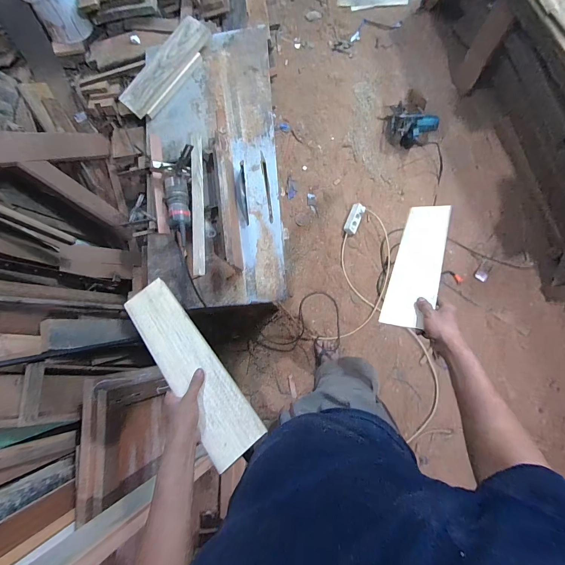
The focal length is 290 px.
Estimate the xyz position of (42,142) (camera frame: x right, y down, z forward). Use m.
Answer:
(-1.146, -0.669, 1.384)

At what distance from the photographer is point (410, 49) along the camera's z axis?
5.756 feet

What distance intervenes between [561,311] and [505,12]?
1.353 m

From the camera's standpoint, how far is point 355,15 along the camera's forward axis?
5.931 feet

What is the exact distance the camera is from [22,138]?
122.0cm

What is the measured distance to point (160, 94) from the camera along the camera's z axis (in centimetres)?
116.0

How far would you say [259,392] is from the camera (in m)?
1.450

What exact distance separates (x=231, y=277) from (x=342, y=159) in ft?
3.421

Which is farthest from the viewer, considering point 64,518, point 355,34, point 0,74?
point 355,34

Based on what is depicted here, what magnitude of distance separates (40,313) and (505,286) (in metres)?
1.973

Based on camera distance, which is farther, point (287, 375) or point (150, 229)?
point (287, 375)

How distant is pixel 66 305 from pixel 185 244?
1.799 feet

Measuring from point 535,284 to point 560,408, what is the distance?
59.2 cm

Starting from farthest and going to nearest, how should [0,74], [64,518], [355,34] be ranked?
[355,34]
[0,74]
[64,518]

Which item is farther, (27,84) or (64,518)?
(27,84)

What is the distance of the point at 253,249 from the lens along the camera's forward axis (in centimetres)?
103.8

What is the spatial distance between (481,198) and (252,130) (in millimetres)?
1178

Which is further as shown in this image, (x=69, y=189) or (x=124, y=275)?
(x=124, y=275)

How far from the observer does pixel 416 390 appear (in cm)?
141.5

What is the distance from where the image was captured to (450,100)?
5.202 ft

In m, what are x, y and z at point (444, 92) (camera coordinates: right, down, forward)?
(0.885, -1.037, 1.587)

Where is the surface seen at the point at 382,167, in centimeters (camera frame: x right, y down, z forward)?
(55.3, -63.4, 160.4)

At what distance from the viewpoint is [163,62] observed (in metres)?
1.141
